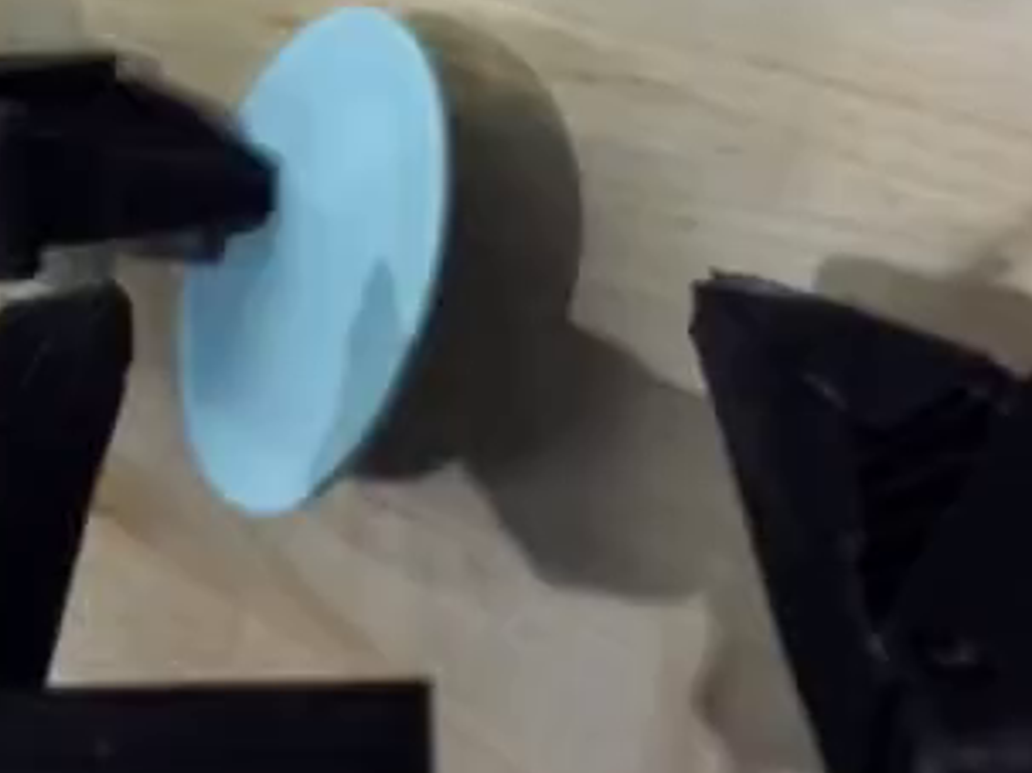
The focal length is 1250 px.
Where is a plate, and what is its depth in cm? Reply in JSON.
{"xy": [321, 257], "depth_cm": 28.3}
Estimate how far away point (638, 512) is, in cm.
26.0
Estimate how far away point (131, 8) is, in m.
0.354
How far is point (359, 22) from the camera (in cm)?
28.4
